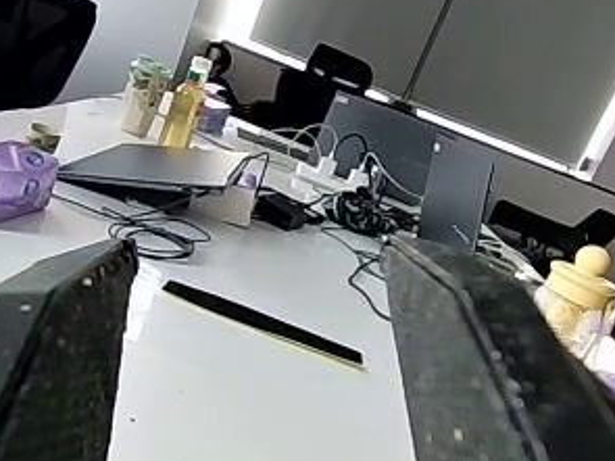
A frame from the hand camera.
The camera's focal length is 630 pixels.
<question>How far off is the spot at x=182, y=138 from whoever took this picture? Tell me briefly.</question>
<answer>118.5 cm or so.</answer>
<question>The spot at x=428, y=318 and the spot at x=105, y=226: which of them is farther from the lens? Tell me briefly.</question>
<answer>I think the spot at x=105, y=226.</answer>
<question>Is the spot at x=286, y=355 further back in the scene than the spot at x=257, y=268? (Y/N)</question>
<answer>N</answer>
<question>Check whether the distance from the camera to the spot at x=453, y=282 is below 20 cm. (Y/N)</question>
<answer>Y</answer>
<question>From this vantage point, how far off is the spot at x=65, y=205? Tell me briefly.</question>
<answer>It's about 72.6 cm away.</answer>
